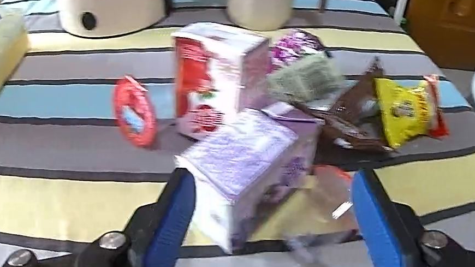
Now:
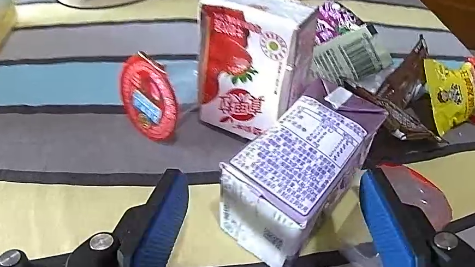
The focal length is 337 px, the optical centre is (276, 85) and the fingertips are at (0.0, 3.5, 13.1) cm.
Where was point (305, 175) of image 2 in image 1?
[237, 166]
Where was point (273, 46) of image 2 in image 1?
[228, 69]
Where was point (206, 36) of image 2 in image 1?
[178, 62]
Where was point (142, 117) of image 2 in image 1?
[129, 128]
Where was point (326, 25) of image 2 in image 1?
[290, 51]
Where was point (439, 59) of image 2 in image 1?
[394, 78]
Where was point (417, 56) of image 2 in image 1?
[371, 76]
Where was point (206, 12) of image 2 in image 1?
[177, 42]
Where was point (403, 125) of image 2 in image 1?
[349, 136]
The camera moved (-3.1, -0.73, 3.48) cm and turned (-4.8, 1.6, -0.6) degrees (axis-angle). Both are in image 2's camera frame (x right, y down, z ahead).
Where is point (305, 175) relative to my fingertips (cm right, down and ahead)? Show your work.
Match in image 1: (237, 166)
Lens distortion: small
Without the rotation = (237, 166) rotated by (4.8, -1.6, 0.6) degrees = (227, 136)
Disparity in x = 227 - 305 = -78 px
Pixels from centre = 227 - 276 = -49 px
Depth = (focal length · move right - pixels from centre · move ahead) / disparity = (337 · (-3.1) - (-49) · 3.48) / (-78) = (-1044.7 - (-170.52)) / (-78) = -874.18 / (-78) = 11.2 cm
Right of the camera = (x - centre x) · depth / focal length = (305 - 276) · 11.2 / 337 = 1.0 cm
Down from the camera = (y - centre y) · depth / focal length = (175 - 85) · 11.2 / 337 = 3.0 cm
Offset = (right, down, depth) - fingertips = (1.0, 3.0, 11.2) - (0.0, 3.5, 13.1) = (1.0, -0.5, -1.9) cm
Between the fingers? yes
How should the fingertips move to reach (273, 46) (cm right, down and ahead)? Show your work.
Match in image 1: (228, 69)
Lens distortion: small
Without the rotation = (228, 69) rotated by (4.8, -1.6, 0.6) degrees = (218, 40)
Disparity in x = 218 - 273 = -55 px
Pixels from centre = 218 - 276 = -58 px
Depth = (focal length · move right - pixels from centre · move ahead) / disparity = (337 · (-3.1) - (-58) · 3.48) / (-55) = (-1044.7 - (-201.84)) / (-55) = -842.86 / (-55) = 15.3 cm
Right of the camera = (x - centre x) · depth / focal length = (273 - 276) · 15.3 / 337 = -0.1 cm
Down from the camera = (y - centre y) · depth / focal length = (46 - 85) · 15.3 / 337 = -1.8 cm
Offset = (right, down, depth) - fingertips = (-0.1, -1.8, 15.3) - (0.0, 3.5, 13.1) = (-0.1, -5.3, 2.2) cm
Between the fingers? no
